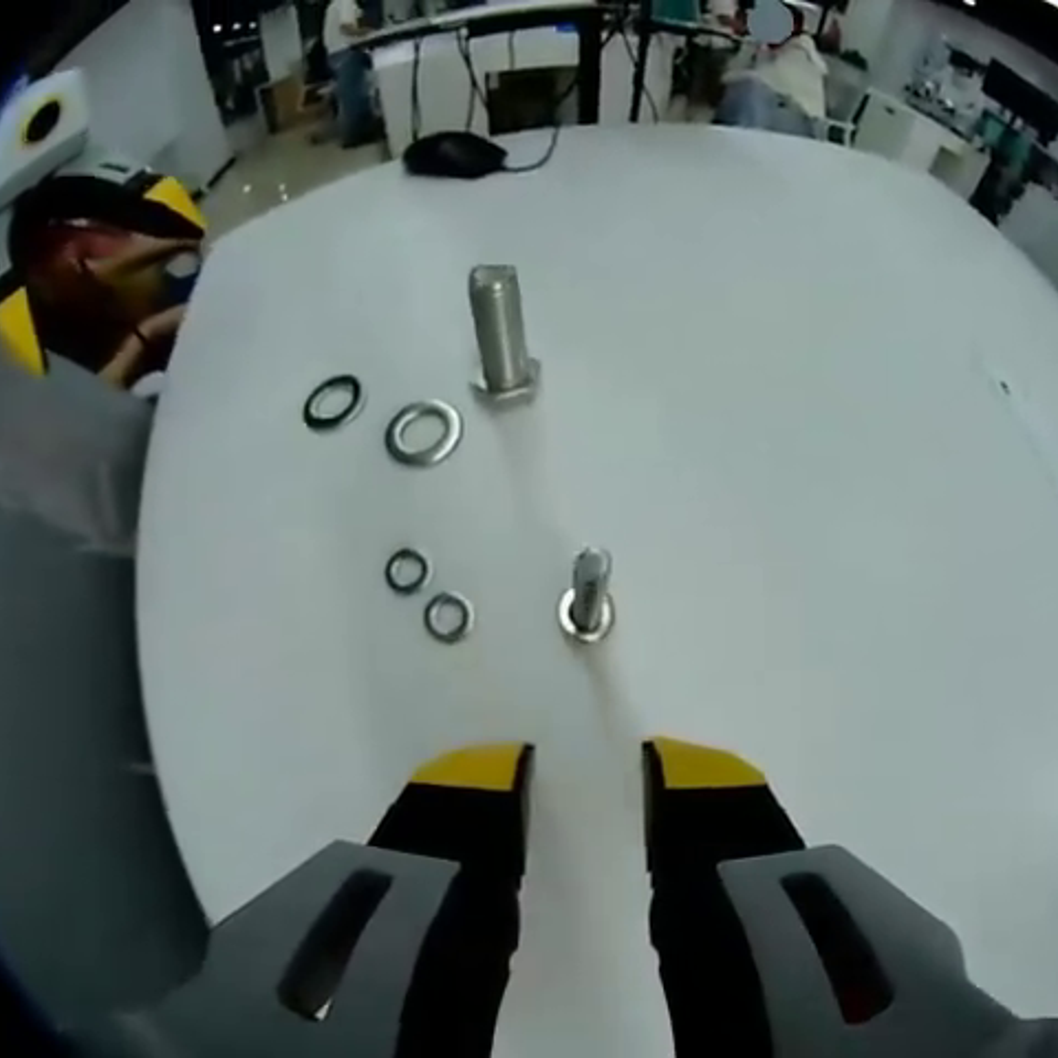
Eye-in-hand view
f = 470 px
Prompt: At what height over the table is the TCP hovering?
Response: The tips are 2.7 cm up.

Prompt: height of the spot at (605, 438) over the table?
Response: It's 0.0 cm up.

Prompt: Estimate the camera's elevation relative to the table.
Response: The camera is at 16.7 cm.

